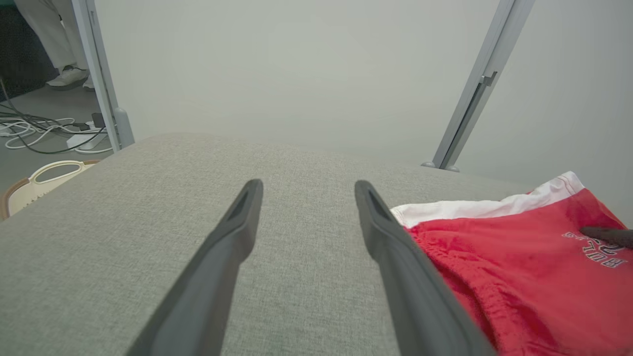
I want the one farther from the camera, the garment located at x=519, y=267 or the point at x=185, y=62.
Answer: The point at x=185, y=62 is more distant.
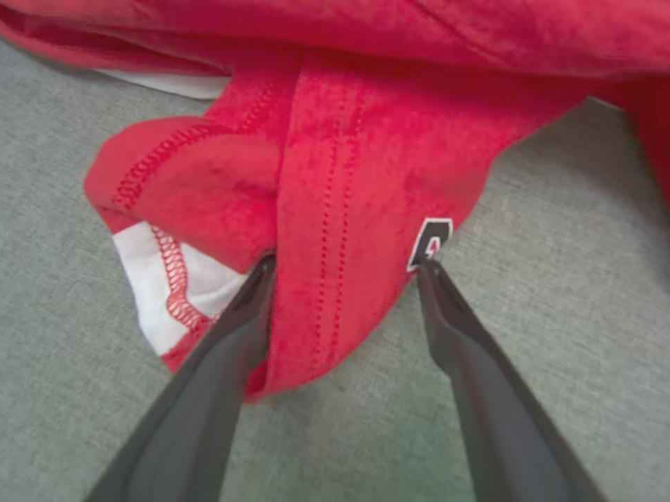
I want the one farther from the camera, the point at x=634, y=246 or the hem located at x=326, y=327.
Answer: The point at x=634, y=246 is more distant.
